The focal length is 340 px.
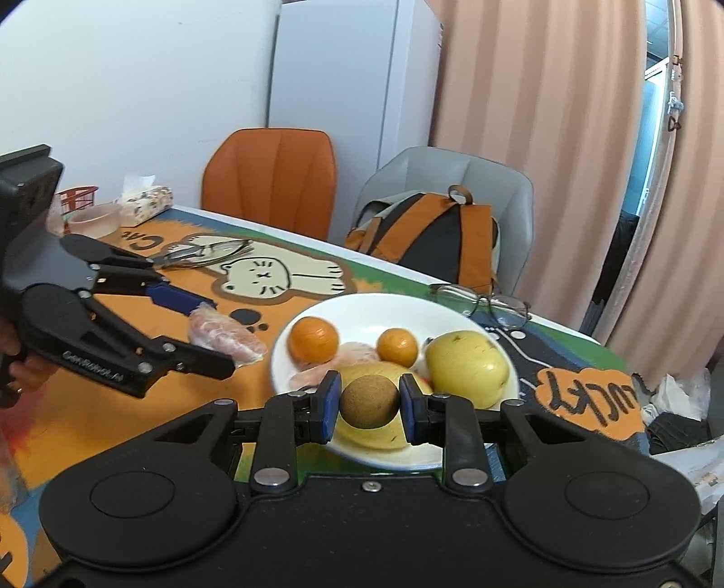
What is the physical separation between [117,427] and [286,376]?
15.5cm

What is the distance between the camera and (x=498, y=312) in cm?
41.2

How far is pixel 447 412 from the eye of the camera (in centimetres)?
9.1

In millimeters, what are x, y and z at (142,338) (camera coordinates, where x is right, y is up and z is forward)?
(-123, -21, 151)

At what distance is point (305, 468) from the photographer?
0.699ft

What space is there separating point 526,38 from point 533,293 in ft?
3.79

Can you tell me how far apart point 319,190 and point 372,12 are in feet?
2.14

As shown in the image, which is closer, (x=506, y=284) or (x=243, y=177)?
(x=506, y=284)

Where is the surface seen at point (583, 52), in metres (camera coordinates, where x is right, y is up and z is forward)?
(0.870, 1.007, 0.887)

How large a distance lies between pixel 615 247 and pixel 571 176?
1.312ft

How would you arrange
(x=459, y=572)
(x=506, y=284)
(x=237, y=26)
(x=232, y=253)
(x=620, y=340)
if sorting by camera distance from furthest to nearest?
1. (x=620, y=340)
2. (x=237, y=26)
3. (x=506, y=284)
4. (x=232, y=253)
5. (x=459, y=572)

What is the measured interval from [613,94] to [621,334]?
109.1 cm

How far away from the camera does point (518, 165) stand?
4.093ft

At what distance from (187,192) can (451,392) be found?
41.90 inches

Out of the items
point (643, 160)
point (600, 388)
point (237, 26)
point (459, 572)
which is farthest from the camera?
point (643, 160)

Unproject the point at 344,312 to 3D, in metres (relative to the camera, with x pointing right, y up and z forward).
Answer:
(-0.026, -0.014, 0.332)

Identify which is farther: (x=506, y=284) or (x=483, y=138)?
(x=483, y=138)

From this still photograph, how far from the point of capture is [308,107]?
3.432ft

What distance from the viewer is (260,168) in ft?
3.46

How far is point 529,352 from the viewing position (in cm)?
35.9

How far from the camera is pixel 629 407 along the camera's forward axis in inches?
11.17

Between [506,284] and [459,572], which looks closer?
[459,572]

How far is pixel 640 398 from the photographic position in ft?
4.17
